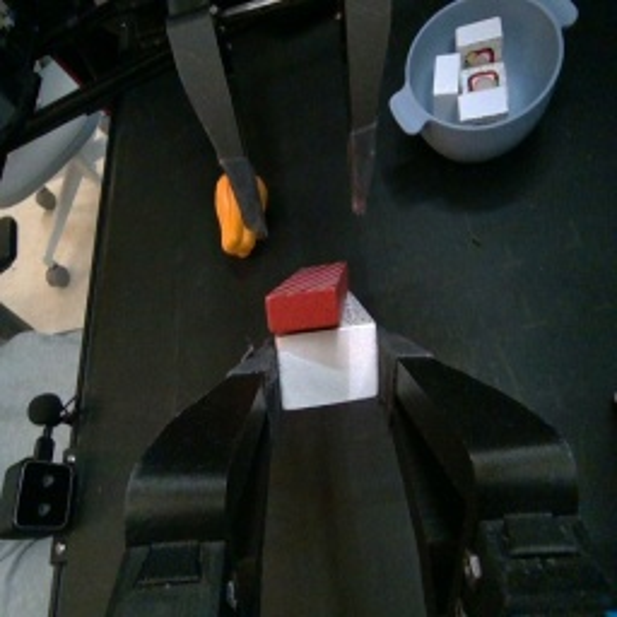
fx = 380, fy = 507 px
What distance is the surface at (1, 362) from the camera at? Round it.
44 centimeters.
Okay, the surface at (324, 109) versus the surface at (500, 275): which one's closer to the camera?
The closer one is the surface at (500, 275).
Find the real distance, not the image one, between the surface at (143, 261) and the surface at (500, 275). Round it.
~34 centimeters
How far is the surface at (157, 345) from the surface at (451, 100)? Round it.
I'd say 31 centimeters.
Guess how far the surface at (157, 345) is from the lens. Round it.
It's roughly 36 centimeters from the lens.
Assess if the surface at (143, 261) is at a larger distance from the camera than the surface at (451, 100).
yes
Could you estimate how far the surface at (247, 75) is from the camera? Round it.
About 46 centimeters.
